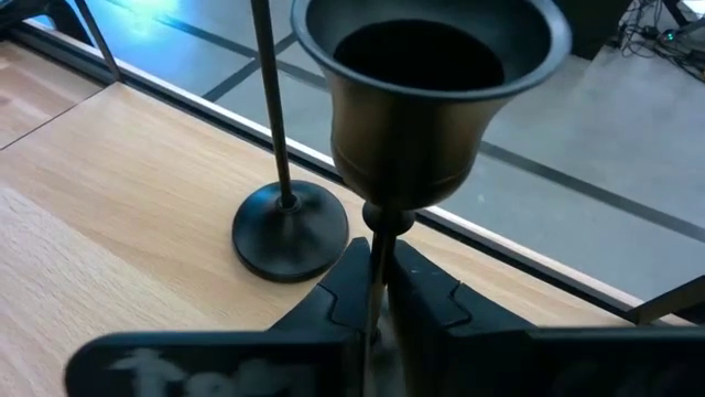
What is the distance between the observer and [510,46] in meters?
0.081

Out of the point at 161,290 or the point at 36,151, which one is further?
the point at 36,151

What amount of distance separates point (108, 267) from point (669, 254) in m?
1.690

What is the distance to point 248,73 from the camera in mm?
1781

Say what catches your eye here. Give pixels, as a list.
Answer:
- candle stick holder [424, 94]

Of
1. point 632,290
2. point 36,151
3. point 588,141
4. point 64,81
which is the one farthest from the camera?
point 588,141

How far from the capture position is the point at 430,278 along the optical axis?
3.06 inches

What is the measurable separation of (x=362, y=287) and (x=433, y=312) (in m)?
0.017

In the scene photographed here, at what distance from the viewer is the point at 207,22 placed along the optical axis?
2.071 meters

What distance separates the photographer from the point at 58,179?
0.766 ft

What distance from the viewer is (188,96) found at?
0.330m

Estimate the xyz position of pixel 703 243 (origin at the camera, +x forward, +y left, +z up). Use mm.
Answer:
(1319, -1311, -169)

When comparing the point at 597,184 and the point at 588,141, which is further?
the point at 588,141

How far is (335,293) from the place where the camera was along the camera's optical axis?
0.071 meters

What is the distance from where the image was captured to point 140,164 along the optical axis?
24.5cm

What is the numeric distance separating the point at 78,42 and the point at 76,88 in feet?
0.245

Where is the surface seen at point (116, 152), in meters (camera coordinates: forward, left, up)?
(0.250, 0.165, 0.032)
